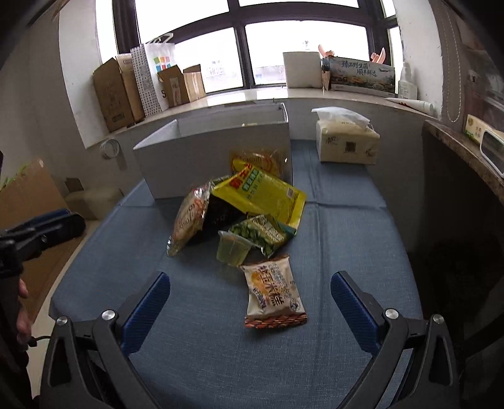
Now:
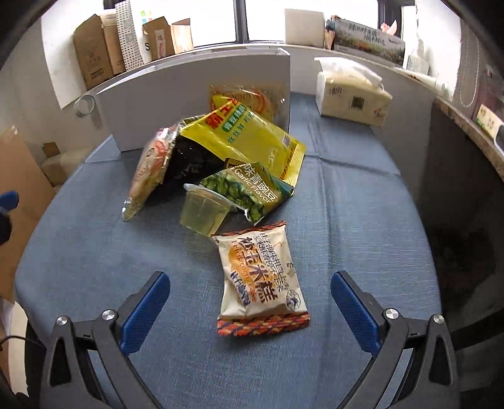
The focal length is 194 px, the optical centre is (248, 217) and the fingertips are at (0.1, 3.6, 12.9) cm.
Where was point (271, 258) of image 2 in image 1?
[279, 278]
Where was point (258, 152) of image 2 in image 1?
[269, 204]
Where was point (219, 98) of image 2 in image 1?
[238, 163]
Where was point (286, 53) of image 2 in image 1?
[286, 118]
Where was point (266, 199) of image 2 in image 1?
[275, 240]
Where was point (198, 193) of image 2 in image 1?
[229, 238]
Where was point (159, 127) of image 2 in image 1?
[192, 184]
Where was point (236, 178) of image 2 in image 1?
[254, 226]
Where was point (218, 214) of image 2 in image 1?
[243, 251]
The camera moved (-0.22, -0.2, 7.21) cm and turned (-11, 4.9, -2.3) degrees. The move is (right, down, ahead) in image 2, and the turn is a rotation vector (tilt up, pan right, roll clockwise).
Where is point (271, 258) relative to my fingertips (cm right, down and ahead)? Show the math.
Match in image 1: (279, 278)
Lens distortion: too large to triangulate
Depth by eye: about 12.6 cm
Right of the camera = (x - centre x) * depth / focal length = (271 - 248) * 12.6 / 194 = 1.5 cm
Down from the camera = (y - centre y) * depth / focal length = (258 - 217) * 12.6 / 194 = 2.7 cm
Offset = (right, down, depth) - fingertips = (1.5, 2.7, 12.6) - (0.1, 3.6, 12.9) = (1.4, -0.9, -0.3) cm
Is that point where the fingertips would close? maybe
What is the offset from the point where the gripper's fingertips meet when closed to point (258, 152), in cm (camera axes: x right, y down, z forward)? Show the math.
Match in image 1: (269, 204)
Lens distortion: too large to triangulate
Depth by eye: about 18.3 cm
Right of the camera: about 1.0 cm
Down from the camera: about -6.4 cm
Offset = (right, down, depth) - fingertips = (1.0, -6.4, 18.3) - (0.1, 3.6, 12.9) = (0.9, -10.0, 5.4) cm
Is that point where the fingertips would close? no
